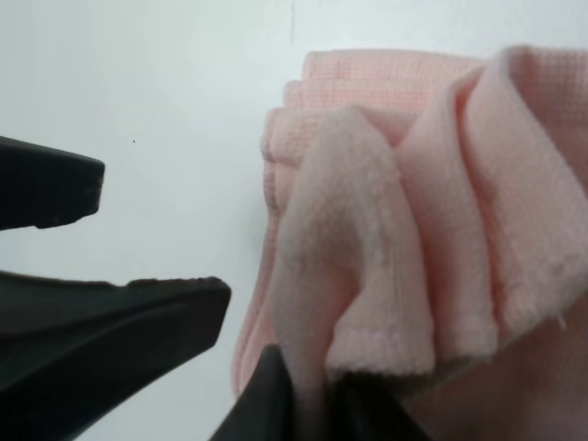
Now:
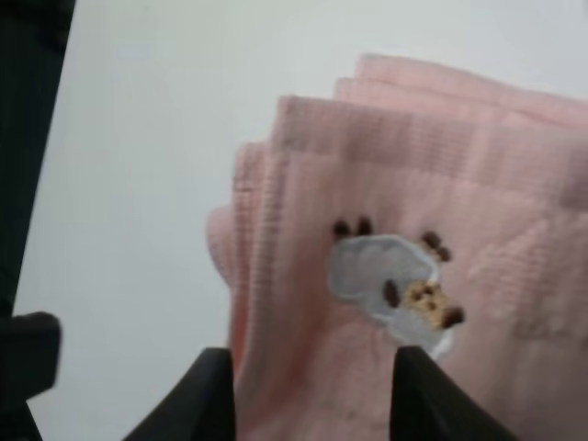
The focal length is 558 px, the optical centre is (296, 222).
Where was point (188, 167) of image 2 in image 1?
[136, 150]
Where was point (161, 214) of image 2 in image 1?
[112, 204]
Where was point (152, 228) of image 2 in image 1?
[104, 220]
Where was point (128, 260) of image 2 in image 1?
[82, 257]
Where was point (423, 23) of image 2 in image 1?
out of view
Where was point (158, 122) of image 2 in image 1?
[100, 106]
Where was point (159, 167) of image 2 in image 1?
[105, 154]
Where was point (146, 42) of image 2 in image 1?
[79, 22]
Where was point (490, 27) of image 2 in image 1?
out of view
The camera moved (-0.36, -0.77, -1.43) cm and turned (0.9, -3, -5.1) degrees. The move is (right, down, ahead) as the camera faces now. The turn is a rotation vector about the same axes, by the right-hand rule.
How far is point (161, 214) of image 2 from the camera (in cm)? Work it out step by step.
Same point in image 1: (112, 204)
Lens distortion: small
With the camera's turn undone = (112, 204) rotated by (-0.9, 3, 5.1) degrees = (146, 198)
Shift in y = 198 - 214 = -16 px
Pixels from centre = 198 - 222 = -24 px
Depth = (focal length * move down - pixels from centre * move ahead) / shift = (558 * (-0.77) - (-24) * (-1.43)) / (-16) = (-429.66 - 34.32) / (-16) = -463.98 / (-16) = 29.0 cm
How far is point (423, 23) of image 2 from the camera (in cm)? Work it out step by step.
Same point in image 1: out of view, so can't triangulate
Depth: about 17.5 cm
